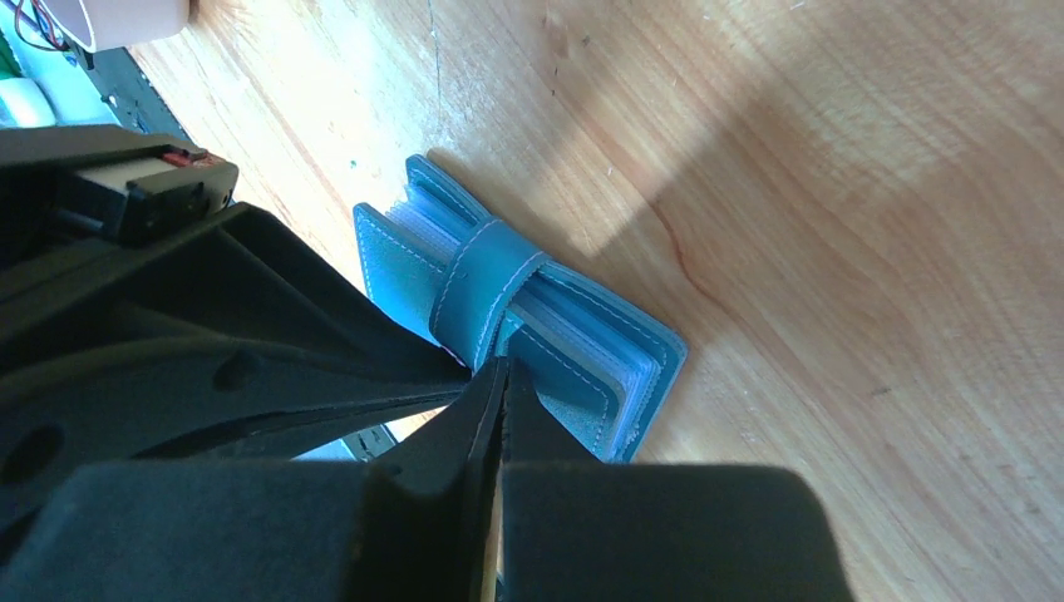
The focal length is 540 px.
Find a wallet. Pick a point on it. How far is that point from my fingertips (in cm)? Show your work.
Where the fingertips would meet: pixel (505, 369), depth ≈ 14.9 cm
Wallet: pixel (463, 281), depth ≈ 14.3 cm
Ahead = object depth − fingertip depth = 14.3 − 14.9 = -0.6 cm
Right of the fingertips ≈ -1.1 cm
Down from the fingertips ≈ -2.4 cm
Total distance = √(ahead² + right² + down²) = √((-0.6)² + (-1.1)² + (-2.4)²) = 2.7 cm
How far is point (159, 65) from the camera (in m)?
0.32
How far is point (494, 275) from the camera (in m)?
0.14
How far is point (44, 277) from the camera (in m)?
0.08
